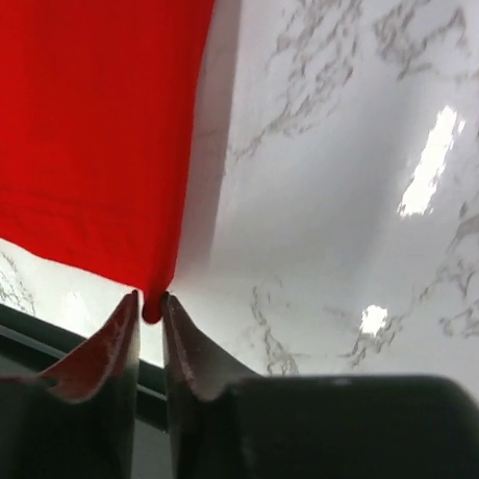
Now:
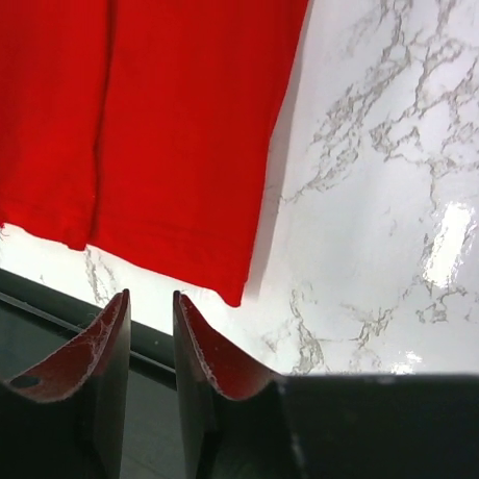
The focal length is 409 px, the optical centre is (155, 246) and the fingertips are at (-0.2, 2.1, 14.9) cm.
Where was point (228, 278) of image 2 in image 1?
[151, 271]
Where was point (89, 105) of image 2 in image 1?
out of view
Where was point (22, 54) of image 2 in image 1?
out of view
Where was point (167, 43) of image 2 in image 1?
out of view
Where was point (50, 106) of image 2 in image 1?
out of view
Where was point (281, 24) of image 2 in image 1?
out of view
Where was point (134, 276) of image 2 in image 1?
[40, 267]
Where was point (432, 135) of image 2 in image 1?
out of view
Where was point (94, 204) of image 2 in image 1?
out of view
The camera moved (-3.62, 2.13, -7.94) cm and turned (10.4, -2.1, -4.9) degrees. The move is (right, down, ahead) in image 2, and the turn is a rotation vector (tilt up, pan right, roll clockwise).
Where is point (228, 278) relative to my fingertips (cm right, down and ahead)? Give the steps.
Same point in image 1: (151, 271)
Lens distortion: small
Without the rotation = (151, 271) rotated by (-10.4, 2.1, 4.9) degrees = (161, 347)
Shift in y = 347 − 278 = 69 px
Pixels from centre = 347 − 246 = 101 px
Depth = (focal length × move down − pixels from centre × move ahead) / shift = (409 × 2.13 − 101 × (-7.94)) / 69 = (871.17 − (-801.94)) / 69 = 1673.11 / 69 = 24.2 cm
Right of the camera = (x − centre x) × depth / focal length = (228 − 155) × 24.2 / 409 = 4.3 cm
Down from the camera = (y − centre y) × depth / focal length = (278 − 246) × 24.2 / 409 = 1.9 cm
Offset = (right, down, depth) − fingertips = (4.3, 1.9, 24.2) − (-0.2, 2.1, 14.9) = (4.5, -0.2, 9.3) cm
If I closed now, would that point be between the fingertips? no
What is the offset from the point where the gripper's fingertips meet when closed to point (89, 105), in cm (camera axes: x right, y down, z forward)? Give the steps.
Same point in image 1: out of view, so can't triangulate
Estimated depth ≈ 26.5 cm
Right of the camera = (x − centre x) × depth / focal length = (89 − 155) × 26.5 / 409 = -4.3 cm
Down from the camera = (y − centre y) × depth / focal length = (105 − 246) × 26.5 / 409 = -9.1 cm
Offset = (right, down, depth) − fingertips = (-4.3, -9.1, 26.5) − (-0.2, 2.1, 14.9) = (-4.1, -11.2, 11.6) cm
If I closed now, would that point be between the fingertips? no
